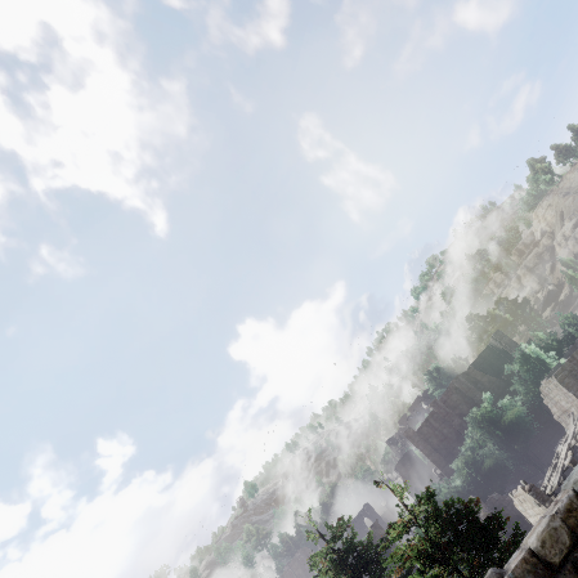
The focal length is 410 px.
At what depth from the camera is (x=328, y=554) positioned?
21.2m

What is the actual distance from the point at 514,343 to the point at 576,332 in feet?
42.3

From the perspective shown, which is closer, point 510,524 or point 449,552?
point 449,552

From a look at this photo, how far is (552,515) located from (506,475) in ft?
133

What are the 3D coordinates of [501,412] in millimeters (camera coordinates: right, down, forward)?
(22613, 12862, 42302)

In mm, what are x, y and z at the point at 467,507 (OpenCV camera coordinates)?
(5739, 6834, 13058)

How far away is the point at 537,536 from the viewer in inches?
245

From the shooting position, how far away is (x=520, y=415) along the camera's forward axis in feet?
135

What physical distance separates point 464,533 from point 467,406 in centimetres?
4387

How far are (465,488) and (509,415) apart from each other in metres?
8.65

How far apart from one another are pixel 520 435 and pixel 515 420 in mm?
1524

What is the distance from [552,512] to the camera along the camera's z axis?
6.38 meters

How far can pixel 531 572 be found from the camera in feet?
20.0

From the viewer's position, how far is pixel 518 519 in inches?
1368

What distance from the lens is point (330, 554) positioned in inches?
807

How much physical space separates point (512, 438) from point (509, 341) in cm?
1934

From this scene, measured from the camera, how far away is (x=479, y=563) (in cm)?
1167

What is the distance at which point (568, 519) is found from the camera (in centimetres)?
622

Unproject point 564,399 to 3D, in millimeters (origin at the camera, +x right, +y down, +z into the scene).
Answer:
(22039, 8717, 31250)
